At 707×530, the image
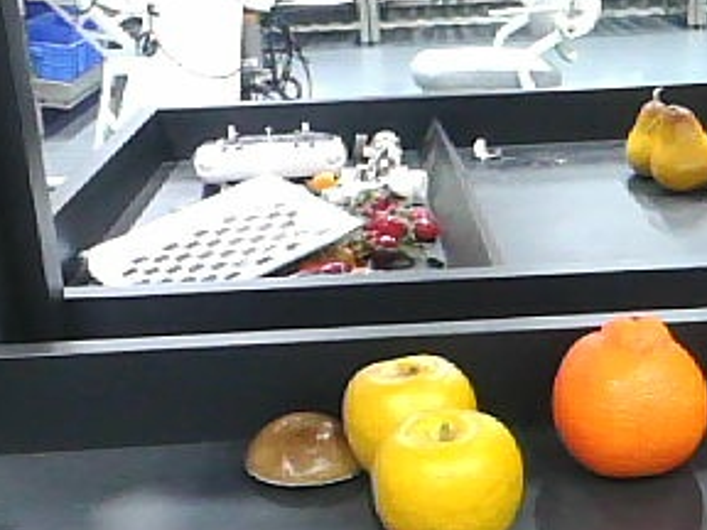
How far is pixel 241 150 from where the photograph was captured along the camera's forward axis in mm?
1383

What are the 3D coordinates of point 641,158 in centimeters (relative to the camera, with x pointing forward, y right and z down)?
(135.5, 32.6, -12.1)

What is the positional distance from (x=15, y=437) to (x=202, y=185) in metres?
0.66

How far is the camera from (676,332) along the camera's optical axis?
2.556 ft

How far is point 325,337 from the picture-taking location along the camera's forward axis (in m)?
0.79

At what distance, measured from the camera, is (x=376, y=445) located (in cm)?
70.7

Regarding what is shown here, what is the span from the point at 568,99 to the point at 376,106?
24.5 cm

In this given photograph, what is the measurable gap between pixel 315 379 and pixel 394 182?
0.54 metres

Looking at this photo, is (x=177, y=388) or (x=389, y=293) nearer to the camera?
(x=177, y=388)

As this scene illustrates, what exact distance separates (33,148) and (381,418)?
316mm

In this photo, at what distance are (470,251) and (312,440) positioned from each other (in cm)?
37.9

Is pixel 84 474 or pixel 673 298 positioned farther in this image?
pixel 673 298

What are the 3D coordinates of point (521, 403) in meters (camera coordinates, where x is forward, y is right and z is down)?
(0.797, 0.112, 0.092)

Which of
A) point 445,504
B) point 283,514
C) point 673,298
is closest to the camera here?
point 445,504

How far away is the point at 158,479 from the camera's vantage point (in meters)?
0.76

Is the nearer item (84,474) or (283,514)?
(283,514)

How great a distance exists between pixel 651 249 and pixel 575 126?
0.43 metres

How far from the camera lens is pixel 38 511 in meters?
0.73

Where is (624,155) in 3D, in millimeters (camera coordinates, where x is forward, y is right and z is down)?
(1477, 334, -134)

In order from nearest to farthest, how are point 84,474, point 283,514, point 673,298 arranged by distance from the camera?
point 283,514
point 84,474
point 673,298

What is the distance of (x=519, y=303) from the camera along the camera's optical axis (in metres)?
0.90

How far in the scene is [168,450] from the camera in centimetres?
80.3

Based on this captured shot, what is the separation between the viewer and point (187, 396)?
0.81m
